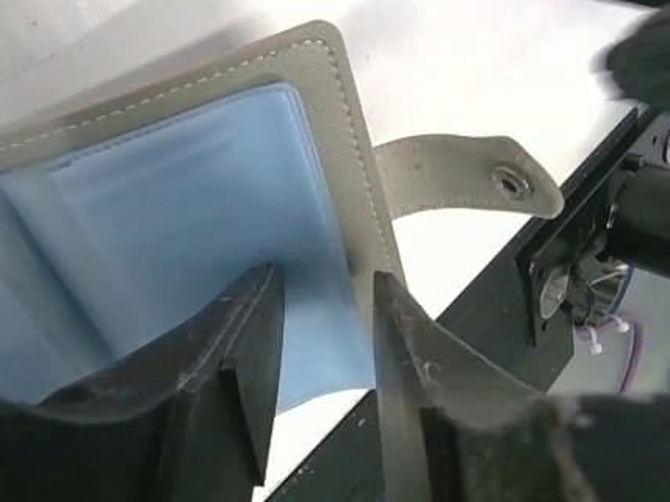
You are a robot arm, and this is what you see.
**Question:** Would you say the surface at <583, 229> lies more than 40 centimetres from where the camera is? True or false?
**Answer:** false

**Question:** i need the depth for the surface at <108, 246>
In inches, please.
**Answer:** It's 5.3 inches away.

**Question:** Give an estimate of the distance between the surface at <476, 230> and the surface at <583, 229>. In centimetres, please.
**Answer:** Around 9.5 centimetres.

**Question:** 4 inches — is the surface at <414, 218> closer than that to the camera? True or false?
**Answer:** false

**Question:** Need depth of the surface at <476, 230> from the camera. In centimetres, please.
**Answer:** 27.1 centimetres, roughly.

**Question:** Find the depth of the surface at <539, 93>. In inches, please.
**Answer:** That's 10.6 inches.

